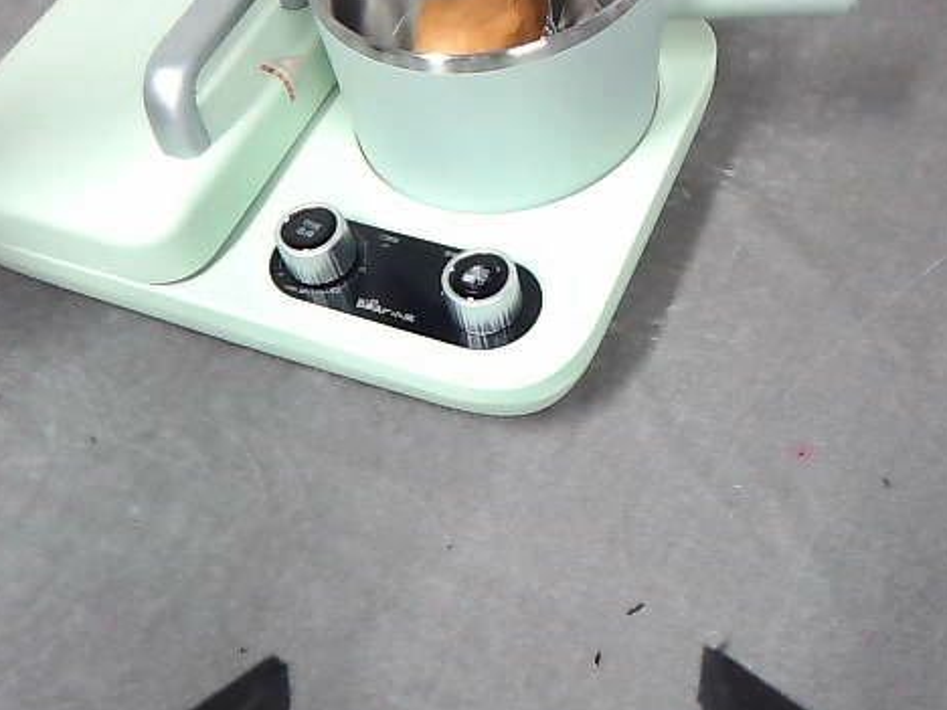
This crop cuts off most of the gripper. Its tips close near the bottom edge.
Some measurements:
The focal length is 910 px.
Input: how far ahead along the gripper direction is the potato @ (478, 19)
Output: Estimated 319mm.
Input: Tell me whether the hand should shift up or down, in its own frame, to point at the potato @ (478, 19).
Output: Move the gripper up.
